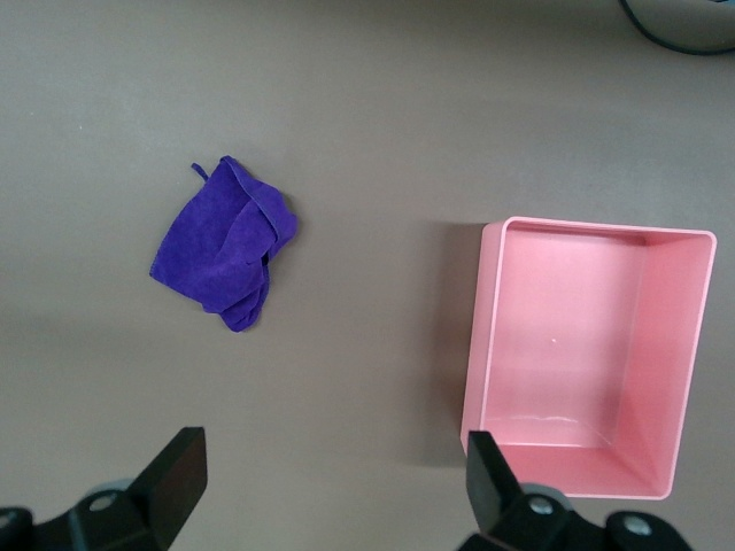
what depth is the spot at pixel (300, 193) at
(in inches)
21.6 inches
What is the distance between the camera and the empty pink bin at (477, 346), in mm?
544 millimetres
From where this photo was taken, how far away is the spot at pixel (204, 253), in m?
0.528 metres
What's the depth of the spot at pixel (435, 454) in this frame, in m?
0.607 metres
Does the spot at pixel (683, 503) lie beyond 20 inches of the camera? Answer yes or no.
Yes
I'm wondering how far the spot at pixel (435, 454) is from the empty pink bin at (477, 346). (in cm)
17.5 centimetres
